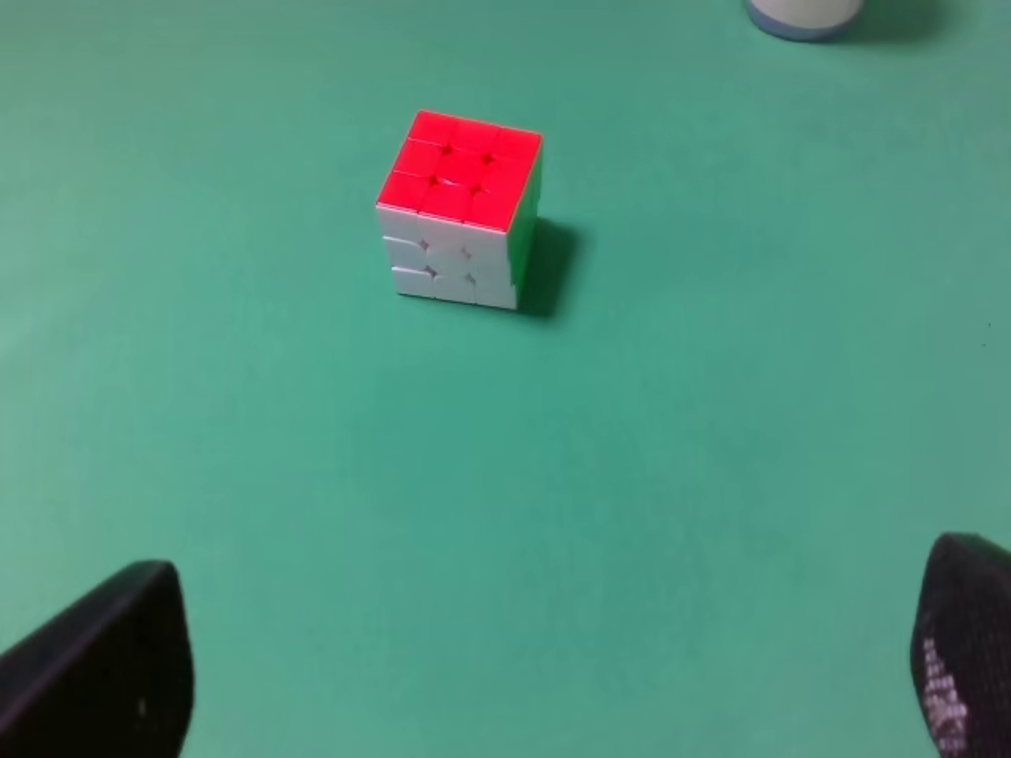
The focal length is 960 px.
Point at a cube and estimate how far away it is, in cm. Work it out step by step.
Pixel: (458, 198)
Opposite edges: (440, 299), (472, 120)
Span in pixels = √((472 - 440)² + (299 - 120)²) = 182 px
True span ≈ 7.7 cm
Depth = focal length × true span / span in pixels = 960 × 7.7 / 182 = 40.6 cm
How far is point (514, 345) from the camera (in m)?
0.414
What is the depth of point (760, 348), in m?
0.410
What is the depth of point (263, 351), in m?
0.416
